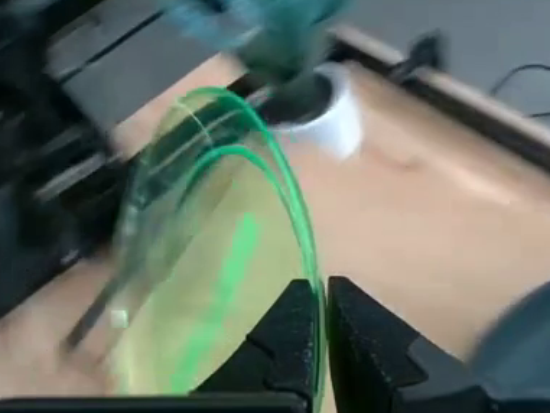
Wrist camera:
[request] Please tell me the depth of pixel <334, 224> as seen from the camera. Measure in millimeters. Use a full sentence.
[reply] Measured from the camera, pixel <334, 224> is 453 millimeters away.
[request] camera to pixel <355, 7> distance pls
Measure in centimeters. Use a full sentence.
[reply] The estimated depth of pixel <355, 7> from the camera is 207.0 centimeters.
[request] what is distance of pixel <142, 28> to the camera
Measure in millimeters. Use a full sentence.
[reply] In camera coordinates, pixel <142, 28> has a depth of 2517 millimeters.
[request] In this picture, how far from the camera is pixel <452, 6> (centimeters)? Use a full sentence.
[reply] The range from the camera to pixel <452, 6> is 187.1 centimeters.
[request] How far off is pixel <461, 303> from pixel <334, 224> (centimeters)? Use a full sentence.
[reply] A straight line from pixel <334, 224> to pixel <461, 303> would be 13.7 centimeters long.
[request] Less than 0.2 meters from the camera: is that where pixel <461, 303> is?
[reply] no
